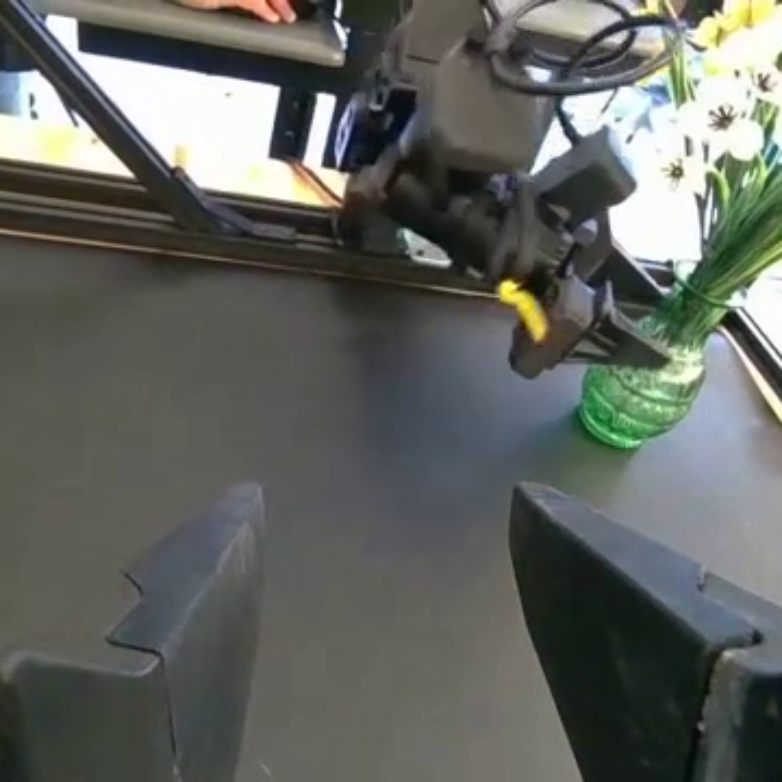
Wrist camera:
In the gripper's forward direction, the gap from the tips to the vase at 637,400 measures 14.2 in.
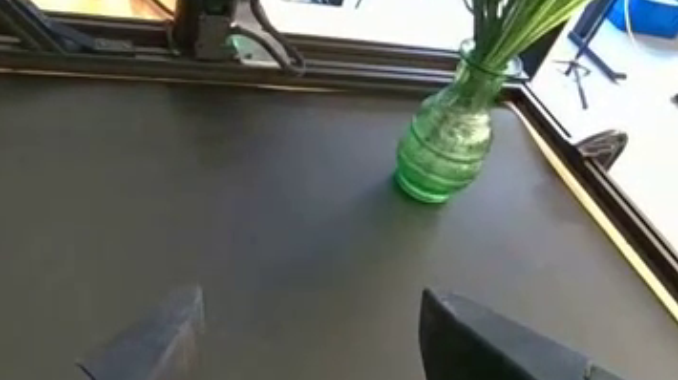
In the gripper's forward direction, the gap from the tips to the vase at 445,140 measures 15.8 in.
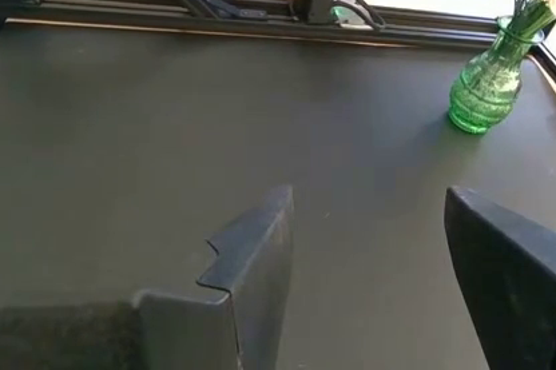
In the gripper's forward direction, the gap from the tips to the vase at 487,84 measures 15.5 in.
